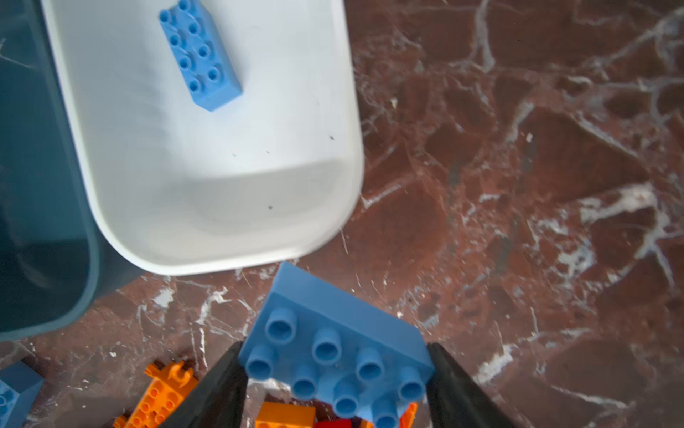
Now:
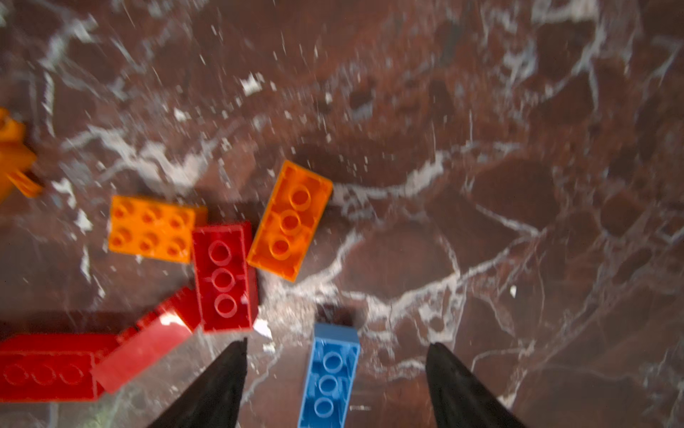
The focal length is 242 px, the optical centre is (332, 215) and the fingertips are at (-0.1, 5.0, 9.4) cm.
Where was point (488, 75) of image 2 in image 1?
[545, 274]
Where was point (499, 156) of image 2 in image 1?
[569, 340]
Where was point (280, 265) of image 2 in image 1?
out of view
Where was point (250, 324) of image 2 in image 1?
out of view
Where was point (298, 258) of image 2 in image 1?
out of view
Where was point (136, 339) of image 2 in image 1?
out of view
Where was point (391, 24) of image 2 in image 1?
[445, 250]
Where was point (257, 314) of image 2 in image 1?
out of view
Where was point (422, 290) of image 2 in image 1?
out of view
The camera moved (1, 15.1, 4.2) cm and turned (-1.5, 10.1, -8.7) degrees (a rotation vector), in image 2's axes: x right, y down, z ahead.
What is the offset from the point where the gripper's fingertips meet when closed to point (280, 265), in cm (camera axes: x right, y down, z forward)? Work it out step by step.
Match in image 1: out of view, so can't triangulate
Depth ≈ 15.5 cm
Right of the camera ≈ -3.4 cm
Down from the camera ≈ 3.0 cm
Offset = (right, down, depth) - fingertips = (-3.4, 3.0, 15.5) - (-0.1, 5.0, 9.4) = (-3.3, -2.0, 6.1) cm
Between the fingers? no
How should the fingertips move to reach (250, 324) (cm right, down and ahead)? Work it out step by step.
Match in image 1: out of view, so can't triangulate
Depth ≈ 15.5 cm
Right of the camera ≈ -5.2 cm
Down from the camera ≈ 6.5 cm
Offset = (right, down, depth) - fingertips = (-5.2, 6.5, 15.5) - (-0.1, 5.0, 9.4) = (-5.1, 1.5, 6.1) cm
Between the fingers? no
